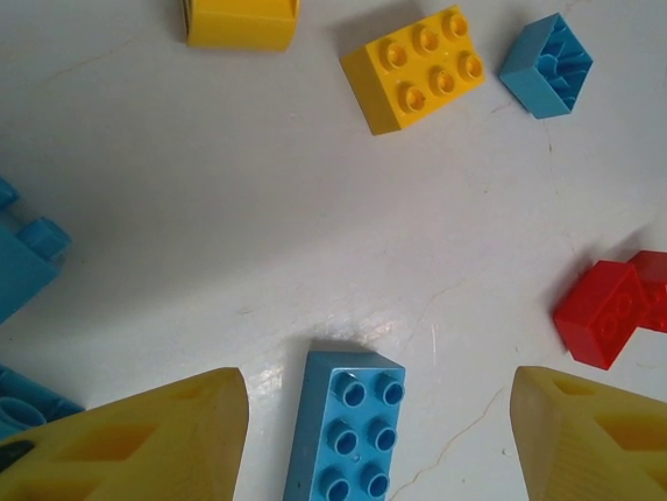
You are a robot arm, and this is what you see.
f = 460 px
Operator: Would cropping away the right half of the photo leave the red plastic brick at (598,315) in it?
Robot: no
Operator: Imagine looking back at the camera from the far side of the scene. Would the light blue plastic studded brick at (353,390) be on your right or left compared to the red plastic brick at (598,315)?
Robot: right
